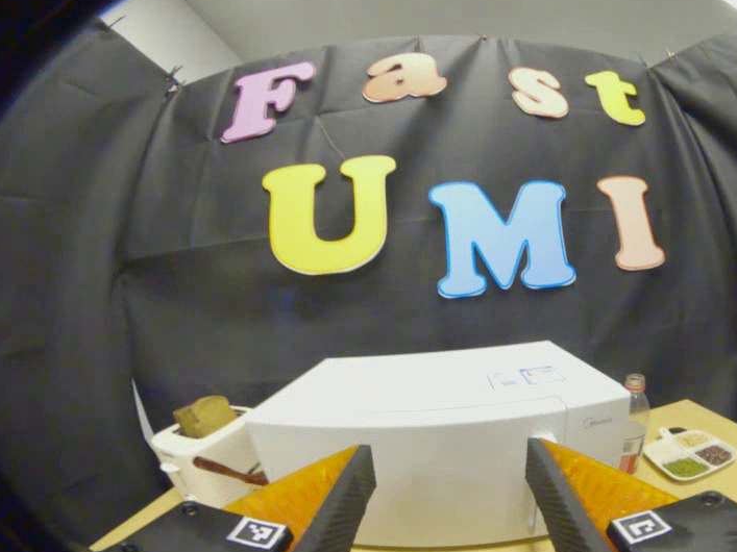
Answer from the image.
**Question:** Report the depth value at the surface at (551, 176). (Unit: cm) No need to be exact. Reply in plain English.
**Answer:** 76 centimetres from the camera.

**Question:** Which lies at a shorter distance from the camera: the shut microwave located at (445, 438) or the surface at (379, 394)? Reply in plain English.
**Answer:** The shut microwave located at (445, 438) is the nearer one.

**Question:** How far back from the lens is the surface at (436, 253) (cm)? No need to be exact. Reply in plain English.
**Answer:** Around 78 centimetres.

